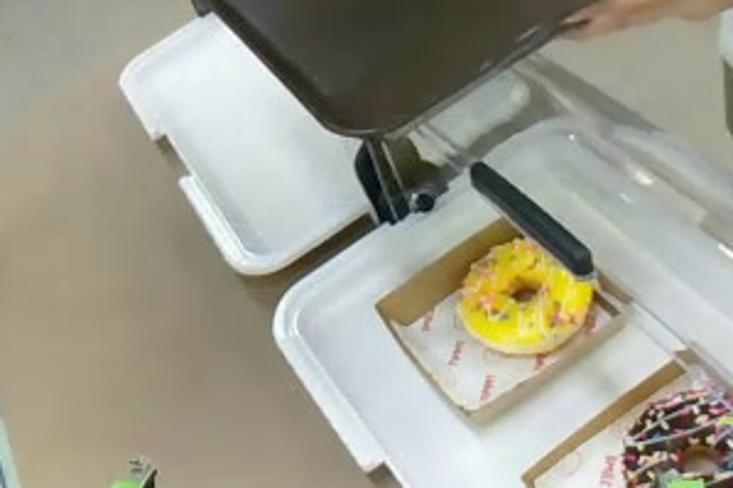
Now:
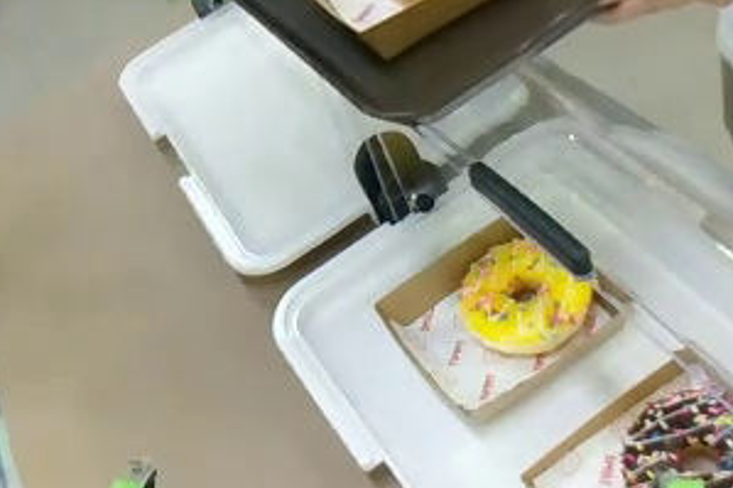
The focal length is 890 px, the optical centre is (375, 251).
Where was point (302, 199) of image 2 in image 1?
[303, 199]
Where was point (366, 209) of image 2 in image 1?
[367, 209]
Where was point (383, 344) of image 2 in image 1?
[384, 344]
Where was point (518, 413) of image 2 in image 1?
[519, 413]
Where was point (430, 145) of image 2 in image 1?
[430, 145]
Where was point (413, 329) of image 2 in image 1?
[413, 330]
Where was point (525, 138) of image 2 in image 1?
[526, 138]
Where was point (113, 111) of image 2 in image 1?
[113, 111]
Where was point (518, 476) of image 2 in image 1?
[519, 477]
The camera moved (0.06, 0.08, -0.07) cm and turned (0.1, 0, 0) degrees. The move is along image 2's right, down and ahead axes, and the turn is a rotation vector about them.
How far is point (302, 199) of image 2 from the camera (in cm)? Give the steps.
Same point in image 1: (303, 199)
Lens distortion: small
With the camera's turn undone = (303, 199) rotated by (-0.1, 0, 0) degrees = (303, 201)
Shift in y = 201 - 199 = 2 px, too small to triangulate
Estimated depth ≈ 78.1 cm
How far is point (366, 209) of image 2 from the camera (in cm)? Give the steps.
Same point in image 1: (367, 209)
Lens distortion: small
With the camera's turn undone = (367, 209) rotated by (-0.1, 0, 0) degrees = (367, 211)
Shift in y = 211 - 209 = 2 px, too small to triangulate
Estimated depth ≈ 73.1 cm
